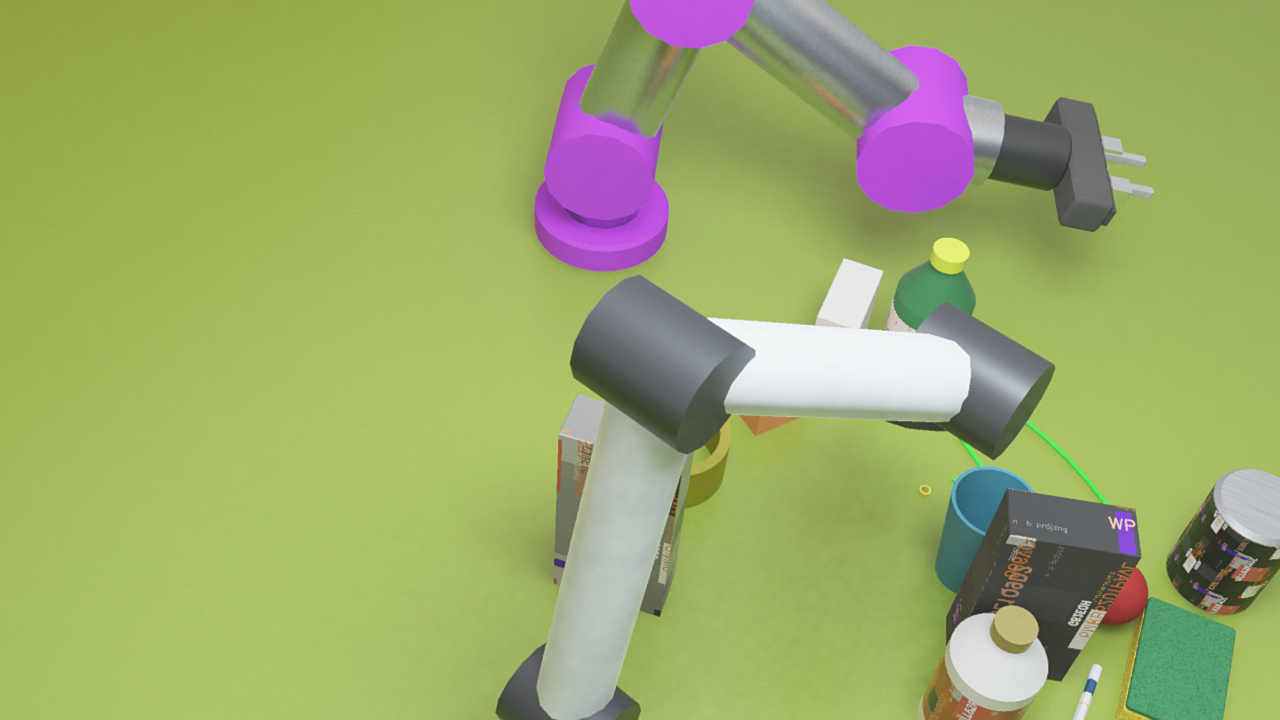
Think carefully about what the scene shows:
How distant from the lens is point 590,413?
3.015 ft

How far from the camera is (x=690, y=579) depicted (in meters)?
1.064

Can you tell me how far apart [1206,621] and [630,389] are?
2.070 feet

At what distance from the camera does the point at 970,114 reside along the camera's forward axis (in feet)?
3.788

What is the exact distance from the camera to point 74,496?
1077mm

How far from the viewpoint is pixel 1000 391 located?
2.345 ft

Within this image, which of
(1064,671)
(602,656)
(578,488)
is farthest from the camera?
(1064,671)

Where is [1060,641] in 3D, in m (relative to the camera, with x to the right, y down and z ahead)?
(0.316, 0.212, 0.982)

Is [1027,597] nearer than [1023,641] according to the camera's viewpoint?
No

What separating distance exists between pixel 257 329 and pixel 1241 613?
35.17 inches

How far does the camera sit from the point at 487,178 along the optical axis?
1.372 meters

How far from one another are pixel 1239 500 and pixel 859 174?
0.412m

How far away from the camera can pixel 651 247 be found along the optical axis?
1.293m

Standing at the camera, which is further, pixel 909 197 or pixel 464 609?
pixel 909 197

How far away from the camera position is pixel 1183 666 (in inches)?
39.63

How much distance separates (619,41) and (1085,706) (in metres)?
0.665

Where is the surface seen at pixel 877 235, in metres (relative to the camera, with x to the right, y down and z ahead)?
(0.246, -0.129, 1.354)

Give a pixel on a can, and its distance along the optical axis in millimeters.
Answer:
(1229, 544), 1013 millimeters

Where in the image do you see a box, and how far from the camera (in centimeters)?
(1051,568), 91.5 centimeters
